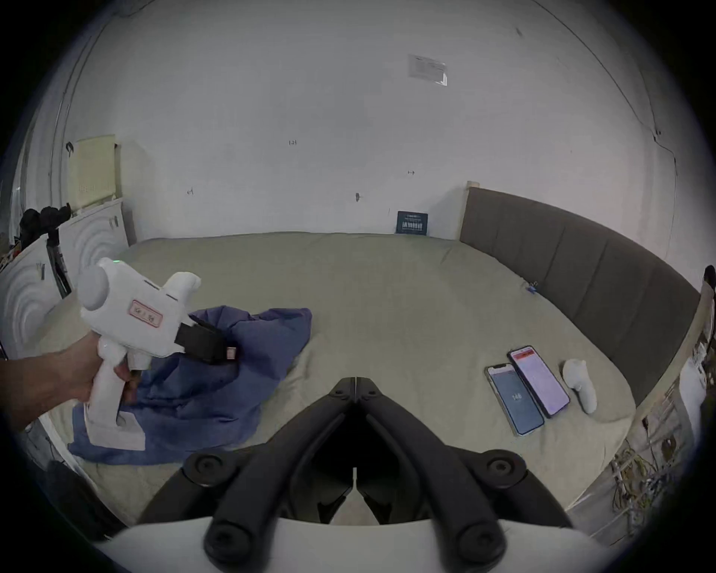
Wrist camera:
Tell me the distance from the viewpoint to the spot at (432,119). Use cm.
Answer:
It's about 83.6 cm away.
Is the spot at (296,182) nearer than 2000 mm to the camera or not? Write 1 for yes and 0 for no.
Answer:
1
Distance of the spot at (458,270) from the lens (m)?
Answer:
0.664 m or so.
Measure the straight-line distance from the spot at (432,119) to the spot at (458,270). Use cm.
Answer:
83.9 cm
